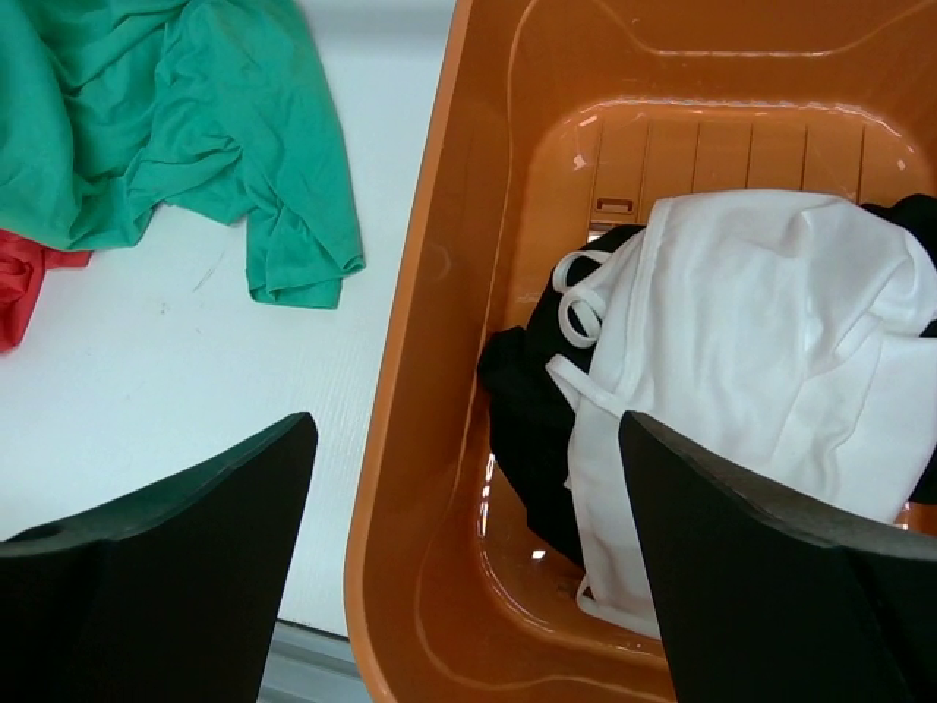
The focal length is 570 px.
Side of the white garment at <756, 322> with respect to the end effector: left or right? With the gripper as reference, the white garment at <756, 322> sits to the right.
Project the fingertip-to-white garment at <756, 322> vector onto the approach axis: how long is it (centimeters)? Counting only the direction the gripper points, the white garment at <756, 322> is ahead of the jaw tips by 9.6 centimeters.
